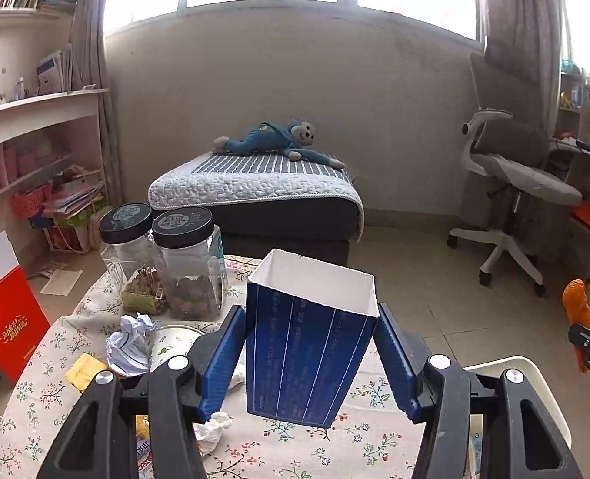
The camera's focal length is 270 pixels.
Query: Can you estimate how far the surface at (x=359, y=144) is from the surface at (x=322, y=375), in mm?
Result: 1195 millimeters
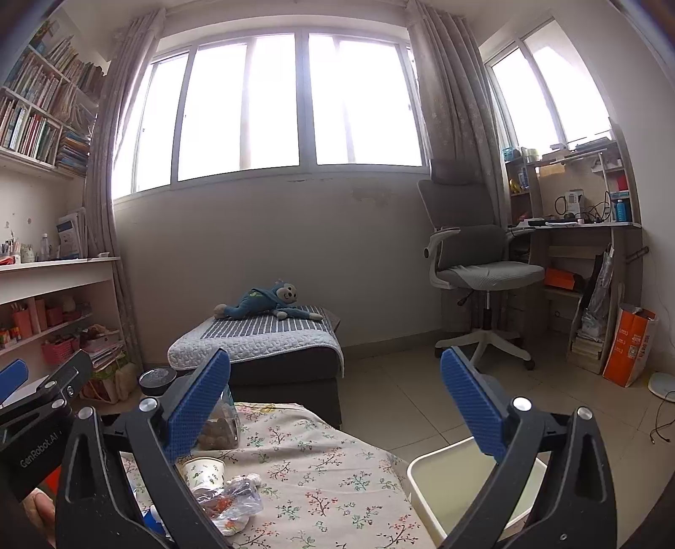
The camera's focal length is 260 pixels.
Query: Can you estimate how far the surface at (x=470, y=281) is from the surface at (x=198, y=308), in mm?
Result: 1344 millimeters
